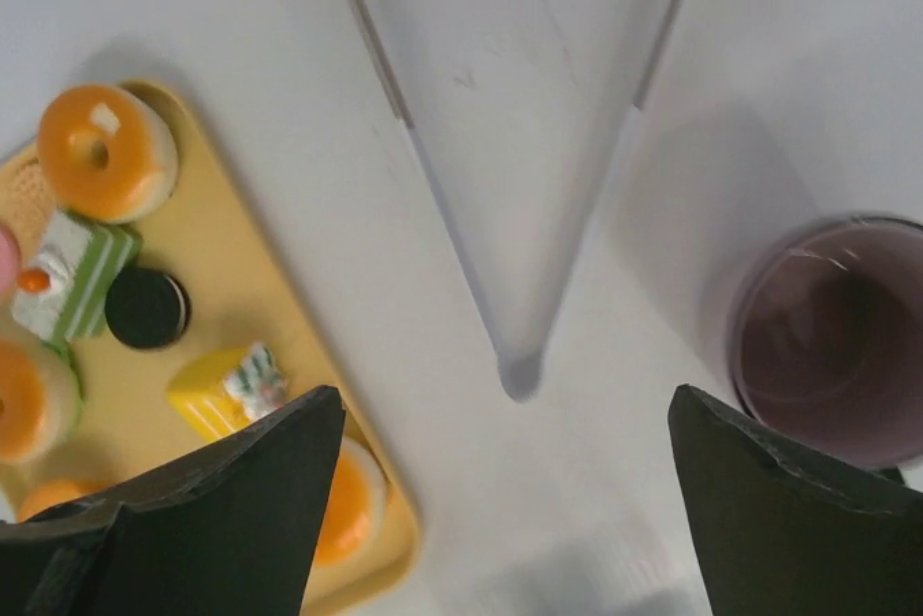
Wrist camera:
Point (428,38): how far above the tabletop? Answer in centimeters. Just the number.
0
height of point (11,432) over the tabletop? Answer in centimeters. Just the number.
3
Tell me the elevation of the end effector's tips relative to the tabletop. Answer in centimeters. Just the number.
15
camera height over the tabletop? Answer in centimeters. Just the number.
30
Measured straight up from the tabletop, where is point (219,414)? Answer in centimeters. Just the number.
4
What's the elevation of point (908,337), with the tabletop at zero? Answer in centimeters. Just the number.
3
